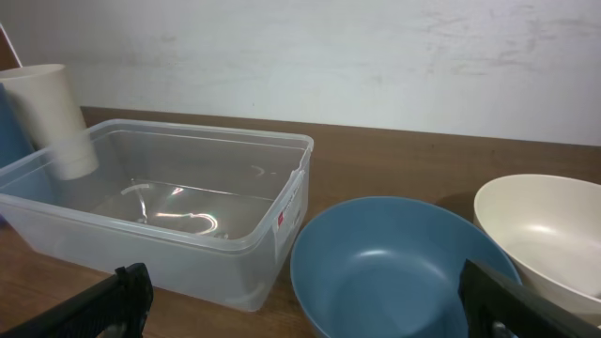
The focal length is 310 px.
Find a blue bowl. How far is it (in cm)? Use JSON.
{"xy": [382, 250], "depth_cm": 31.2}
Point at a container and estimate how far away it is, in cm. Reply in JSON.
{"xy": [189, 203], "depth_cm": 42.3}
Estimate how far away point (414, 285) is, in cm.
28.5
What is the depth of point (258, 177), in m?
0.406
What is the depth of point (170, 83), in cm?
71.3
